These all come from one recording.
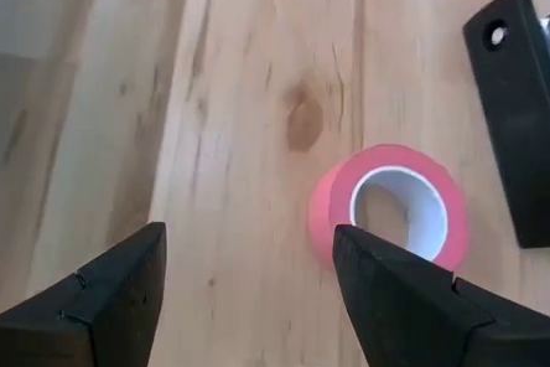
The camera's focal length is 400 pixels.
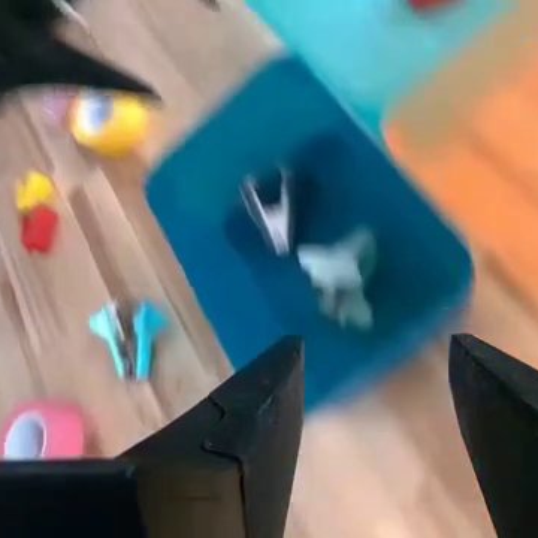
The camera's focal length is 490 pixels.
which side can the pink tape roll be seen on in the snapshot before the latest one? right
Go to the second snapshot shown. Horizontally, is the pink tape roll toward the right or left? left
